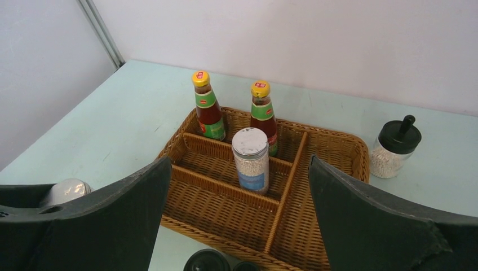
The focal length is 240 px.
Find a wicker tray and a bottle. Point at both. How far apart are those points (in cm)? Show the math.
Wicker tray: pixel (261, 228), depth ≈ 44.9 cm
Bottle: pixel (208, 108), depth ≈ 48.5 cm
Offset across the image ≈ 24.7 cm
Depth offset = 48.5 - 44.9 = 3.6 cm
Total distance = √(offset across the image² + depth offset²) = √(24.7² + 3.6²) = 25.0 cm
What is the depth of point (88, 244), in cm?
6.8
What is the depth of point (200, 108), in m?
0.48
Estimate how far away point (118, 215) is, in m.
0.09
